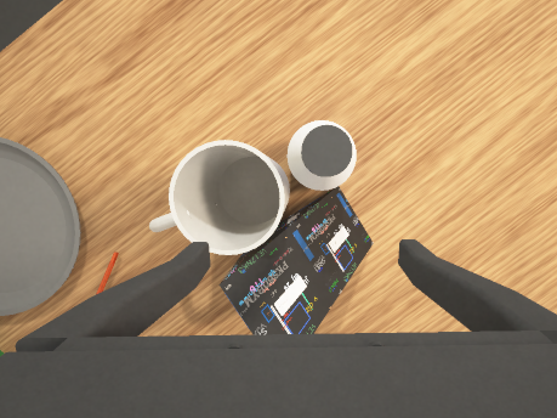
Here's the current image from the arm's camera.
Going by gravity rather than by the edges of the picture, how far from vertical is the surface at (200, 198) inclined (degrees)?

0°

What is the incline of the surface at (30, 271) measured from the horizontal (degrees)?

0°

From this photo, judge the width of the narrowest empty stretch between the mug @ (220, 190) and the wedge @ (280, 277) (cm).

0.4 cm

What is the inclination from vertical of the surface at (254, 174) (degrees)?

90°

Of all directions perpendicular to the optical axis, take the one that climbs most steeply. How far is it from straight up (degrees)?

83°

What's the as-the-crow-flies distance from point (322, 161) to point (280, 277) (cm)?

8.9 cm

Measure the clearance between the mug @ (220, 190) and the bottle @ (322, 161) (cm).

0.7 cm

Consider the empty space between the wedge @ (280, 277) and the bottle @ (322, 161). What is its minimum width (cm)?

0.8 cm

